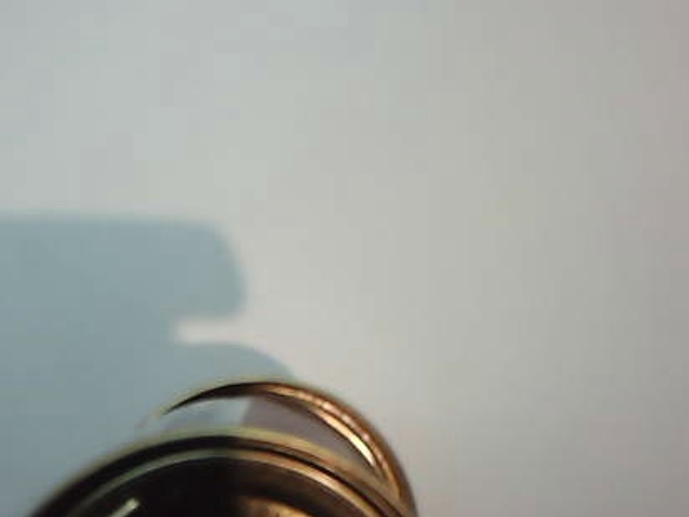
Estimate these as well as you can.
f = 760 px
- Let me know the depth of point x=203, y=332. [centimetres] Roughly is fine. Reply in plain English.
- From where the picture was taken, point x=203, y=332 is about 19 centimetres away.
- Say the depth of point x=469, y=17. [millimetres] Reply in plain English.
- The camera is separated from point x=469, y=17 by 222 millimetres.
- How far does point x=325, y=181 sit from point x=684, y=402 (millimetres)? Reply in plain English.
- The estimated distance from point x=325, y=181 to point x=684, y=402 is 118 millimetres.
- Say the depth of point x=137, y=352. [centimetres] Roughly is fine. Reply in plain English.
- The distance between the lens and point x=137, y=352 is 19 centimetres.
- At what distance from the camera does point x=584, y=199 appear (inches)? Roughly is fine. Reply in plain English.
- Along the camera's viewing axis, point x=584, y=199 is 9 inches out.
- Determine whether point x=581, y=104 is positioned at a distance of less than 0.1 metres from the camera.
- No
